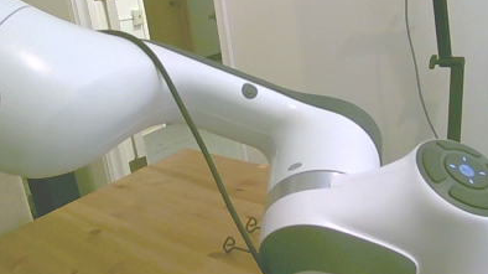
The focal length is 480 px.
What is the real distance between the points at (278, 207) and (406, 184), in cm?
9.1
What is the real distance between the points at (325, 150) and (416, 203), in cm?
8.7
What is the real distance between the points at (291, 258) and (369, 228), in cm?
5.6
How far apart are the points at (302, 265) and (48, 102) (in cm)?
19.1
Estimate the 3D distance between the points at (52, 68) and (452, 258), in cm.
27.9
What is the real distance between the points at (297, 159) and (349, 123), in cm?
6.2
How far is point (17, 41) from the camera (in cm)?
28.9
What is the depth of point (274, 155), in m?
0.414
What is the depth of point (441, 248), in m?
0.313
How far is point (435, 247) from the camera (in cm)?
31.4
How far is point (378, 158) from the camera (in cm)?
41.0
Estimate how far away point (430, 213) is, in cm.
30.6
